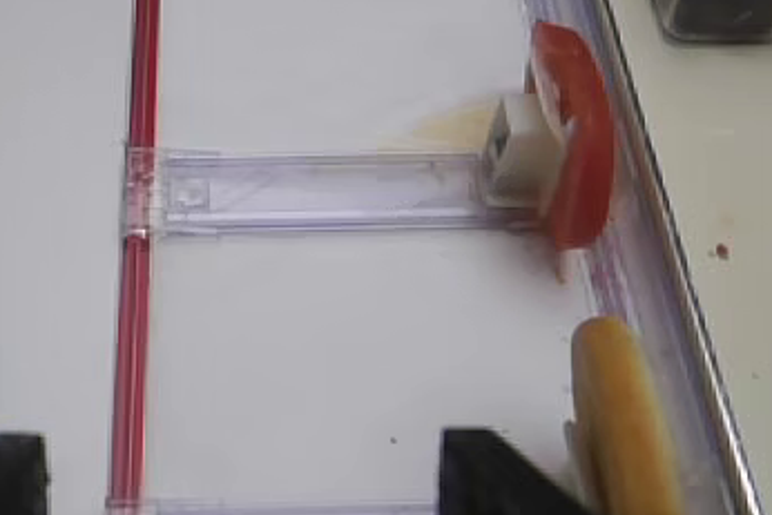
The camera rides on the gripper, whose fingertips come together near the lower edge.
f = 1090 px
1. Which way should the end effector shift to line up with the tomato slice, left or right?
right
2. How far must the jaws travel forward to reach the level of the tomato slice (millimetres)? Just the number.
250
